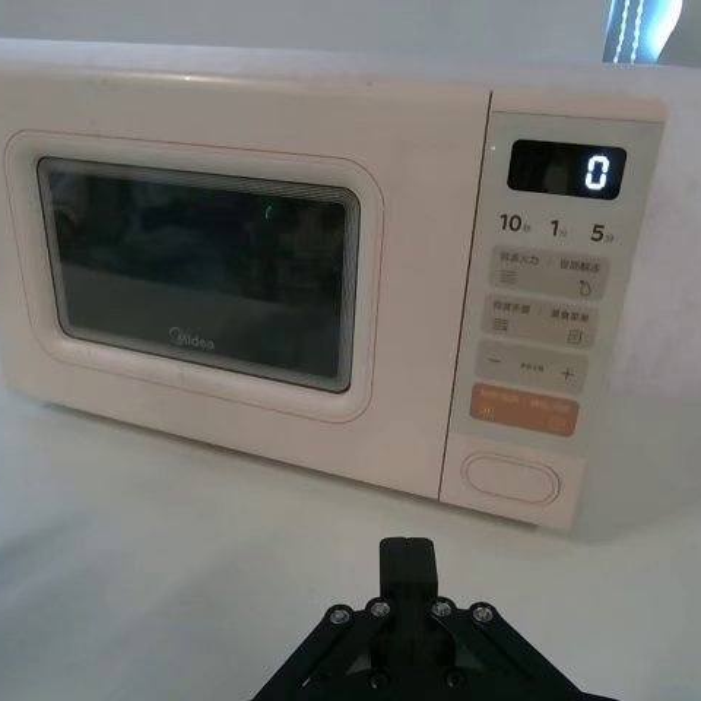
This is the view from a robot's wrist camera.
Can you tell how far the button is from the camera?
[a] 76 millimeters [b] 36 millimeters [c] 336 millimeters [d] 160 millimeters
[c]
From end to end, how long is the button?
[a] 57 millimeters [b] 116 millimeters [c] 469 millimeters [d] 233 millimeters
[a]
